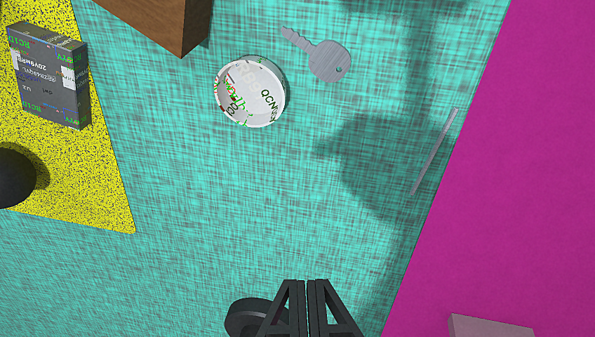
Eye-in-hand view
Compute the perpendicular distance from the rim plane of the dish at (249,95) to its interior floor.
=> 13 mm
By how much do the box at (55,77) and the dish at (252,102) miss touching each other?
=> 104 mm
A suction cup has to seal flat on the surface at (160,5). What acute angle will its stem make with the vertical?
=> 25 degrees
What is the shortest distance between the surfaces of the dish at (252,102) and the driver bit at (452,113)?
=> 112 mm
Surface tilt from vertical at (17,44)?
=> 90 degrees
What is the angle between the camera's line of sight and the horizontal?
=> 52 degrees
